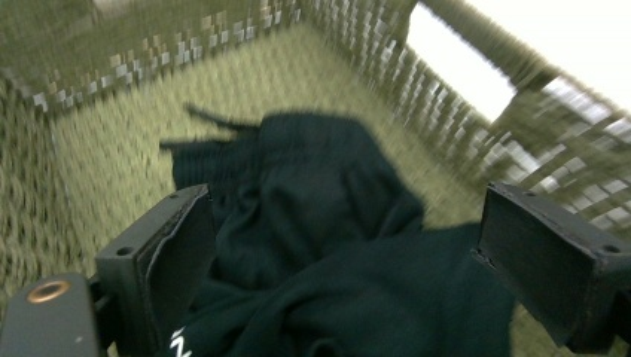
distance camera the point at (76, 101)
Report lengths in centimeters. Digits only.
27.2

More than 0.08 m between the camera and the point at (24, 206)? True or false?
true

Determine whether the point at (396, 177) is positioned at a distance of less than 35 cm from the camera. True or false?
true

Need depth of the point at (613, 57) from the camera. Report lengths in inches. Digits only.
11.9

